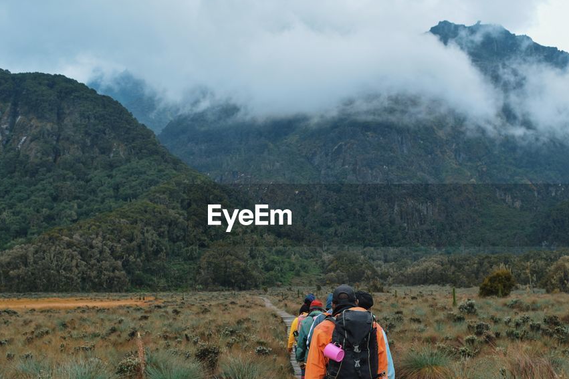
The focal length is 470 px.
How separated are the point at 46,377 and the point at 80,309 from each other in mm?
35394

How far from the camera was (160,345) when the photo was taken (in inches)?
568

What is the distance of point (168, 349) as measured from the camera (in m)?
13.0

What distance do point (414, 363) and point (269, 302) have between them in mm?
35695

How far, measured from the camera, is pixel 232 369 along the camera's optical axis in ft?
30.1

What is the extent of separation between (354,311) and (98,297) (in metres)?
70.9

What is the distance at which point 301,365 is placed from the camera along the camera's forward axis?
365 inches

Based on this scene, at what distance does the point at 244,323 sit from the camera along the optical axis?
72.3ft

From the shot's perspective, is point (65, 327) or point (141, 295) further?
point (141, 295)

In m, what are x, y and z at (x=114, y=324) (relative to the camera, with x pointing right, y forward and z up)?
(-8.14, 22.79, -6.58)

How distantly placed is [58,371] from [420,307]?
22342 millimetres

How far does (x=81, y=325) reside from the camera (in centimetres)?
2321

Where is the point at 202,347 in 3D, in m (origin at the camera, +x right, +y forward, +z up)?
(-2.09, 12.05, -4.13)

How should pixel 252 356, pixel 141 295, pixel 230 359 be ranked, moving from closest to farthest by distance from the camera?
1. pixel 230 359
2. pixel 252 356
3. pixel 141 295

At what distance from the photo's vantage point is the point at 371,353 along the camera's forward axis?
14.5 feet

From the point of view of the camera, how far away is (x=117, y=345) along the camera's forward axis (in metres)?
15.3

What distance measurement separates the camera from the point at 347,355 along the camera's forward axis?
4289 mm

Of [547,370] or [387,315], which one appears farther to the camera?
[387,315]

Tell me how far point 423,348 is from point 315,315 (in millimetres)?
3721

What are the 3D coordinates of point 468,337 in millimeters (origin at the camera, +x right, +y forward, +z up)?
(5419, 13191, -4392)

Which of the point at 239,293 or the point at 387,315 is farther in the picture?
the point at 239,293

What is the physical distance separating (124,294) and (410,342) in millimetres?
73952

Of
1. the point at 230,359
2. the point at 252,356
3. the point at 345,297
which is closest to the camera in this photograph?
the point at 345,297
